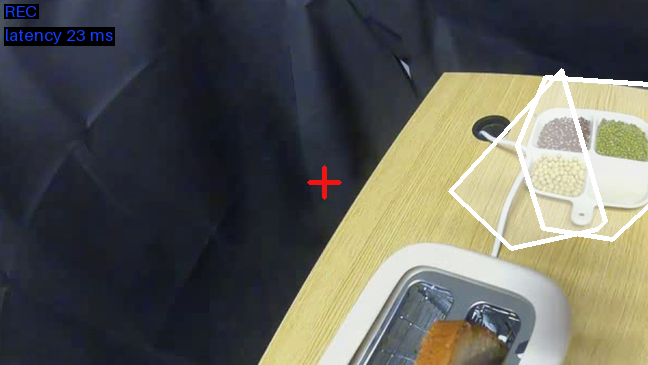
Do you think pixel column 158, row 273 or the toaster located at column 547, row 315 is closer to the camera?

Should be the toaster located at column 547, row 315.

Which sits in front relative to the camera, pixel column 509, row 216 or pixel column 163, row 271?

Should be pixel column 509, row 216.

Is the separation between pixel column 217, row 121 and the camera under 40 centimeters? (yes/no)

no

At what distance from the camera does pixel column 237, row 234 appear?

That's 77.8 centimeters.

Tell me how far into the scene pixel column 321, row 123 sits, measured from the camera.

About 81.7 centimeters.

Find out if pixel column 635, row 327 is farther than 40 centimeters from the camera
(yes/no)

no

